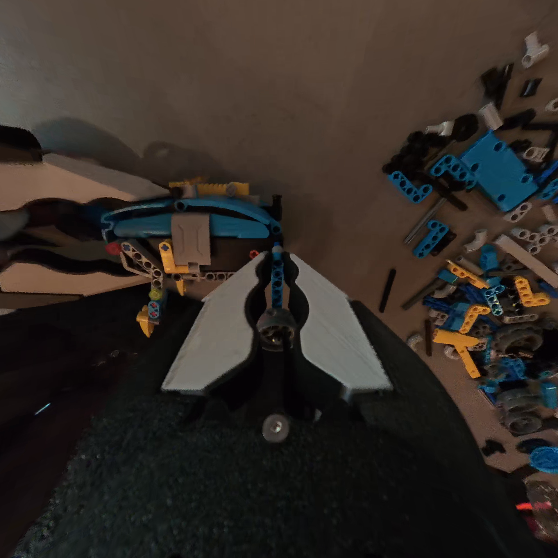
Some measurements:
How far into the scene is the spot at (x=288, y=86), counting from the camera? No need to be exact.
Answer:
16cm
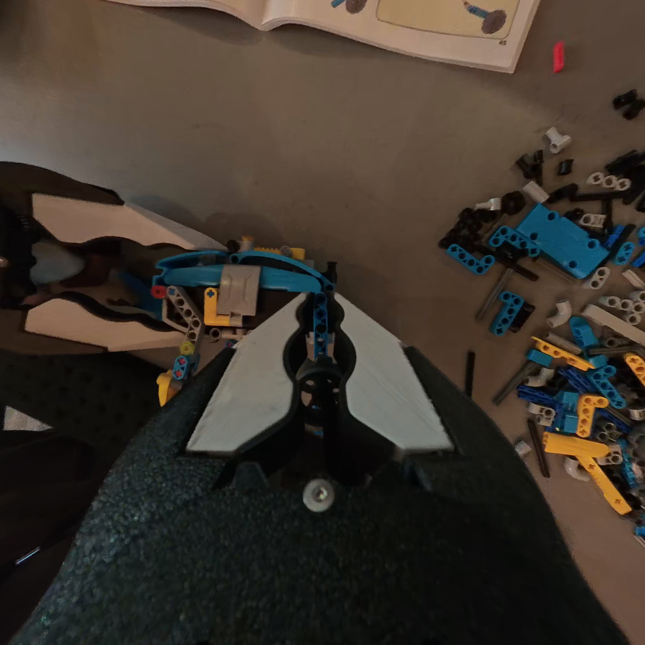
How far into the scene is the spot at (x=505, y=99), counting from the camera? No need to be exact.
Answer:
19cm
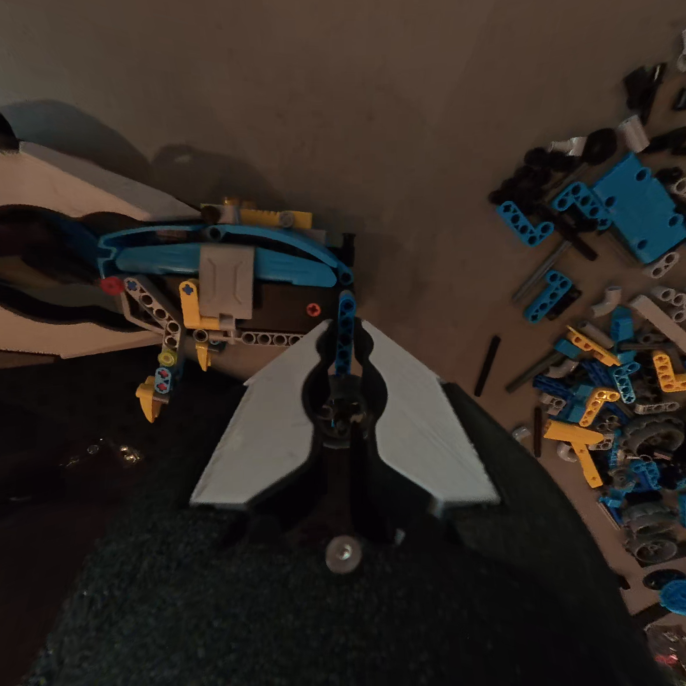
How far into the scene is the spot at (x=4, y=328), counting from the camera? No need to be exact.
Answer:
14cm
